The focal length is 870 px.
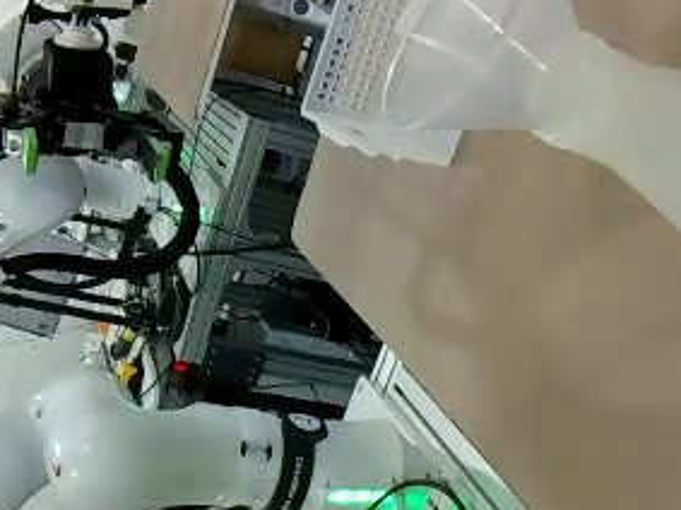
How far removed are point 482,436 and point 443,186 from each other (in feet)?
0.768

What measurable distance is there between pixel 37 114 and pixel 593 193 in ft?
1.372

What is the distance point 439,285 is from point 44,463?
416 millimetres

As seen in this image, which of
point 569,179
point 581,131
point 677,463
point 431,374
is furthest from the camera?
point 431,374

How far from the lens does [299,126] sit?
1.960 meters

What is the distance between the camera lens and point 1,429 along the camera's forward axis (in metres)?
0.798

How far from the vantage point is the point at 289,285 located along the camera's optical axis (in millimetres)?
2468

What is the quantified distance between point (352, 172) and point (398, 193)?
0.412ft

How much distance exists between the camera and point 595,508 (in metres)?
0.492

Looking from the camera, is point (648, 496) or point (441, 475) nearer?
point (648, 496)

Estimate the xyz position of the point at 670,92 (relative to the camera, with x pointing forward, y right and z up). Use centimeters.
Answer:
(33.7, 13.5, 6.8)

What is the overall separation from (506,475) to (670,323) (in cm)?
16.7

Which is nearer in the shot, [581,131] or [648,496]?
[581,131]

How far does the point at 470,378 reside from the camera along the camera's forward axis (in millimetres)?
649

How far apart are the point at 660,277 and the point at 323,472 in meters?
0.505

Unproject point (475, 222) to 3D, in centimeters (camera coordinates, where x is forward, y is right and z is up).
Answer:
(69.3, 10.8, 2.7)

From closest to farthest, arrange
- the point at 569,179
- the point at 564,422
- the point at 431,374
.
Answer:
1. the point at 564,422
2. the point at 569,179
3. the point at 431,374

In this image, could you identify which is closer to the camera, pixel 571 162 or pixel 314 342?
pixel 571 162

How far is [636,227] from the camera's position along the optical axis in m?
0.523

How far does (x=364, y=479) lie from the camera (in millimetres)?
913

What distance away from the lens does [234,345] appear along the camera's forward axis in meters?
2.048

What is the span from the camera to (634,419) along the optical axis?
48.6 cm

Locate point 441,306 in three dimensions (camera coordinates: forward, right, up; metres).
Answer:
(0.710, 0.083, -0.041)
